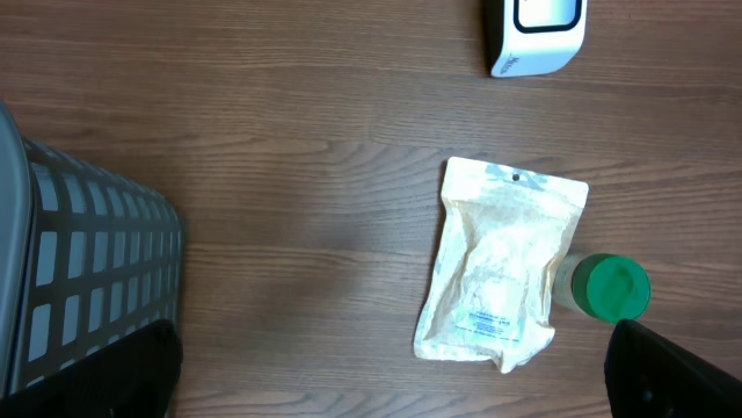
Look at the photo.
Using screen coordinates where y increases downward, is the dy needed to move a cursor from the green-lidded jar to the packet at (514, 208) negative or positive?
negative

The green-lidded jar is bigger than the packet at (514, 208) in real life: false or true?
false

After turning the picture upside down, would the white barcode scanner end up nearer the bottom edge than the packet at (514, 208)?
yes

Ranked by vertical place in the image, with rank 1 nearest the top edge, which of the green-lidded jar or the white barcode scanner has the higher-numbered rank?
the green-lidded jar

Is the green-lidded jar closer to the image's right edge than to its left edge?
yes

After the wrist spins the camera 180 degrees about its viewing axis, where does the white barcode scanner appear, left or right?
left

